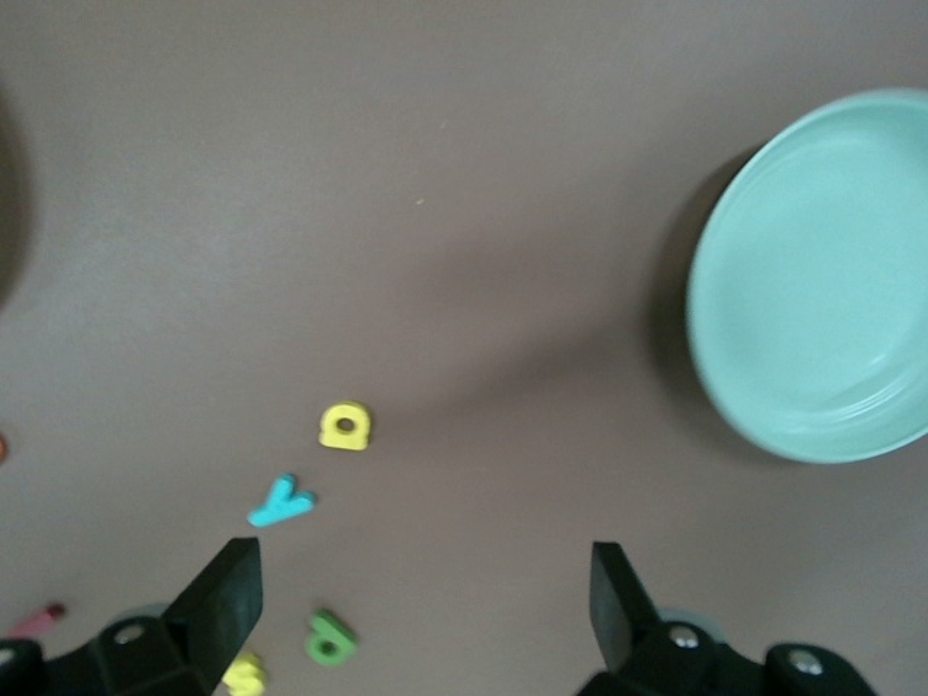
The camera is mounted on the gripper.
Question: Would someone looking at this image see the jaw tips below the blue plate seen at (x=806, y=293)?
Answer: Yes.

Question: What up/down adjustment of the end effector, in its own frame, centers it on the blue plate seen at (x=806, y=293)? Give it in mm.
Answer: Up by 74 mm.

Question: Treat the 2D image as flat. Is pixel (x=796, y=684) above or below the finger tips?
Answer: Below.

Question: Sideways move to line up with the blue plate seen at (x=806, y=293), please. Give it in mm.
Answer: Right by 208 mm.

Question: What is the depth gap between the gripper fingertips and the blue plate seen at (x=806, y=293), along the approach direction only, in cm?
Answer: ~16.4 cm.

